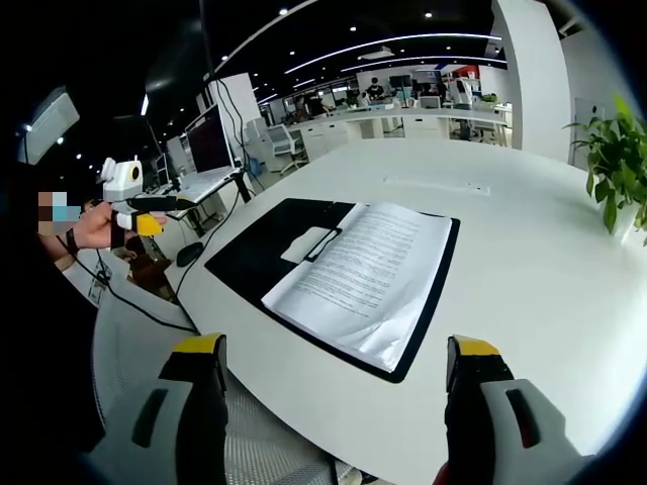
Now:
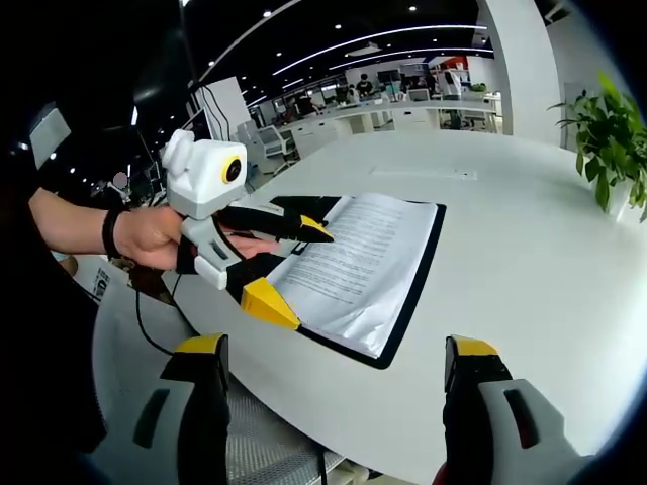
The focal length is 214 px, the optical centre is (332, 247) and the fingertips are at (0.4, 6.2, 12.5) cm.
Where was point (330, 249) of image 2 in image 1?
[345, 258]
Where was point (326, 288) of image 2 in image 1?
[341, 299]
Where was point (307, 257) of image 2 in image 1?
[322, 266]
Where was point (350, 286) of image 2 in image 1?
[366, 299]
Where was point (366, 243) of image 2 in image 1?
[382, 254]
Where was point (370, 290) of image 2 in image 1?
[387, 304]
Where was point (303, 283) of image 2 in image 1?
[318, 292]
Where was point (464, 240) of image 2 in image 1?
[477, 257]
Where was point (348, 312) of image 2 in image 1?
[364, 326]
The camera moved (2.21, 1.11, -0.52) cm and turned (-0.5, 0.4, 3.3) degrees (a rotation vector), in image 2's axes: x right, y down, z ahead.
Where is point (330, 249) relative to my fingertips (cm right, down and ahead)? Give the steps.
In image 1: (345, 258)
Lens distortion: small
Without the rotation = (345, 258) rotated by (0.5, -0.4, -3.3) degrees = (344, 255)
Disparity in x = 344 - 330 = 14 px
Pixels from centre = 344 - 332 = 12 px
Depth = (focal length · move right - pixels from centre · move ahead) / disparity = (214 · 2.21 - 12 · (-0.52)) / 14 = (472.94 - (-6.24)) / 14 = 479.18 / 14 = 34.2 cm
Right of the camera ≈ -0.5 cm
Down from the camera ≈ 0.2 cm
From the fingertips = (right, down, depth) - fingertips = (-0.5, 0.2, 34.2) - (0.4, 6.2, 12.5) = (-0.9, -6.0, 21.7) cm
Would the fingertips close on that exact spot? no
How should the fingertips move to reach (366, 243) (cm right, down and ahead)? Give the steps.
In image 1: (382, 254)
Lens distortion: small
Without the rotation = (382, 254) rotated by (0.5, -0.4, -3.3) degrees = (381, 249)
Disparity in x = 381 - 366 = 15 px
Pixels from centre = 381 - 332 = 49 px
Depth = (focal length · move right - pixels from centre · move ahead) / disparity = (214 · 2.21 - 49 · (-0.52)) / 15 = (472.94 - (-25.48)) / 15 = 498.42 / 15 = 33.2 cm
Right of the camera = (x - centre x) · depth / focal length = (366 - 332) · 33.2 / 214 = 5.3 cm
Down from the camera = (y - centre y) · depth / focal length = (243 - 247) · 33.2 / 214 = -0.6 cm
From the fingertips = (right, down, depth) - fingertips = (5.3, -0.6, 33.2) - (0.4, 6.2, 12.5) = (4.9, -6.8, 20.7) cm
Would the fingertips close on that exact spot? no
